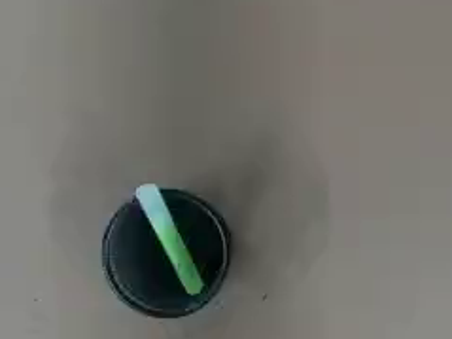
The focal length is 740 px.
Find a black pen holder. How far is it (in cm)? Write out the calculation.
Location: (139, 269)
Edge pixels: (103, 253), (229, 253)
Apparent size = 229 − 103 = 126 px
Actual size ≈ 9.6 cm
Depth = focal length × actual size / apparent size = 740 × 9.6 / 126 = 56.4 cm
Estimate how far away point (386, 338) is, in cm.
59.3
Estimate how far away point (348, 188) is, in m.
0.59
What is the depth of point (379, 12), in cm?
59.2
